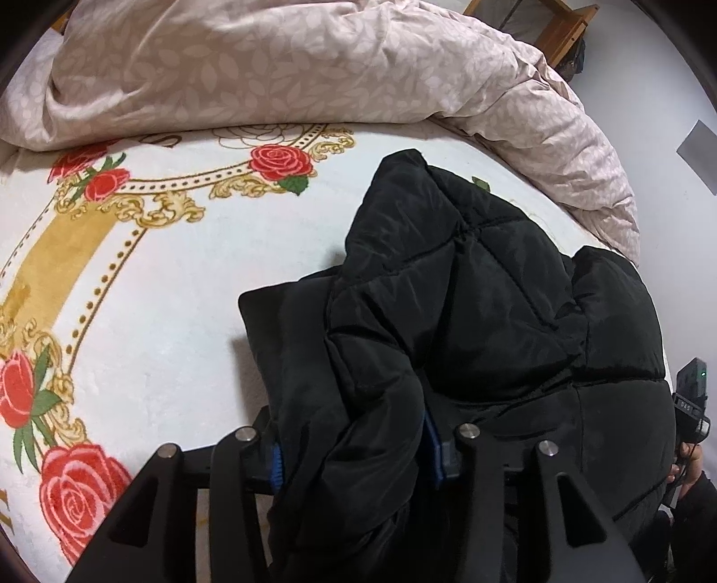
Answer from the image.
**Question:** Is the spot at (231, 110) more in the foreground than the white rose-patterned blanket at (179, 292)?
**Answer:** no

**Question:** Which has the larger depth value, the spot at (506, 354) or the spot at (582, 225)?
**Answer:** spot at (582, 225)

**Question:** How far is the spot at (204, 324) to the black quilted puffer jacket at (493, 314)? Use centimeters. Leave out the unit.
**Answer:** 15.2

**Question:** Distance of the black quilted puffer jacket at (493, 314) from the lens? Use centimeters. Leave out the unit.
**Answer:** 12.3

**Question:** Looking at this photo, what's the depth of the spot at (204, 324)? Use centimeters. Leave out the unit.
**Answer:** 13.7

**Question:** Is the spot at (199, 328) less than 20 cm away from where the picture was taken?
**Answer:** yes

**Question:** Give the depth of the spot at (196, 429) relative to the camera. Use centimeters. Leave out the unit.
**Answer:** 10.9

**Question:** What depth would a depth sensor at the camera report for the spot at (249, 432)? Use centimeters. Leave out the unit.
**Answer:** 7.8

